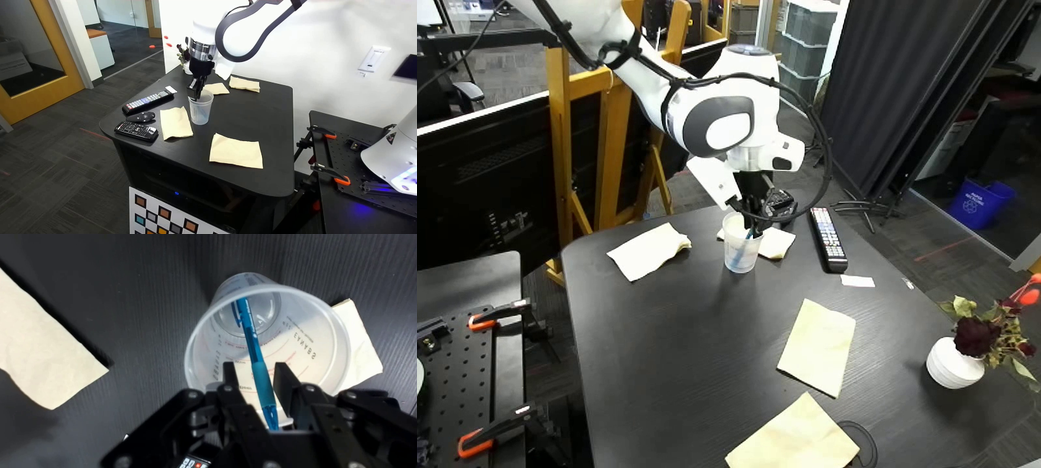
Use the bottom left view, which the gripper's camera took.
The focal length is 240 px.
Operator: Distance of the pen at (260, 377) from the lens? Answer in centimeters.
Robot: Roughly 16.8 centimeters from the viewpoint.
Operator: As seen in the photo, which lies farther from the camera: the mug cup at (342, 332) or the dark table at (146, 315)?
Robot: The dark table is the more distant one.
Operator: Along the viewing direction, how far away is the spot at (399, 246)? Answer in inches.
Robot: Roughly 7.9 inches from the viewpoint.
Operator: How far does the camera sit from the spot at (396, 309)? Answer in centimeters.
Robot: 22.8 centimeters, roughly.
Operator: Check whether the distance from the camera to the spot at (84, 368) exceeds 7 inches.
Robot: yes
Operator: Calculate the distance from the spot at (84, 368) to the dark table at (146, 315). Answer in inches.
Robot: About 3.8 inches apart.
